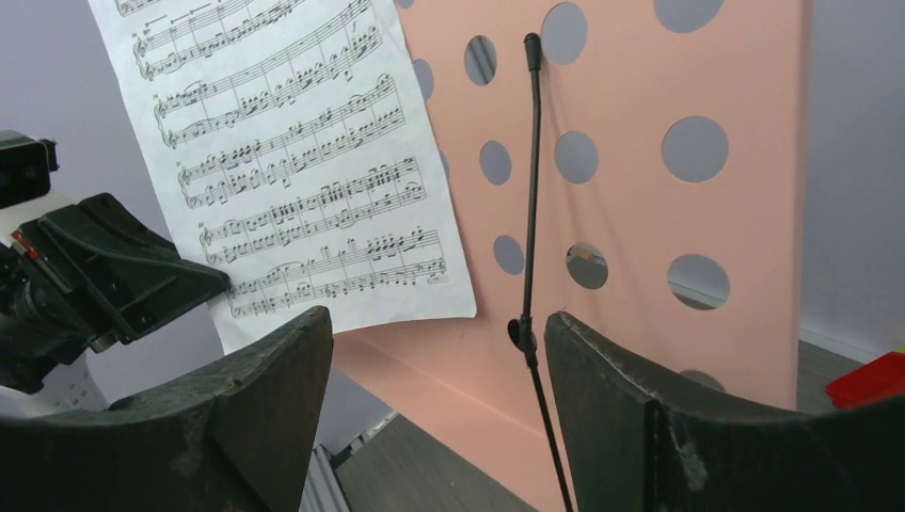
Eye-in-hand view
TCP lateral offset to the black mic mount at <536, 53> (mm) = right 36
jaw tips to the black mic mount at <536, 53> forward along the tool axis (mm) = 85
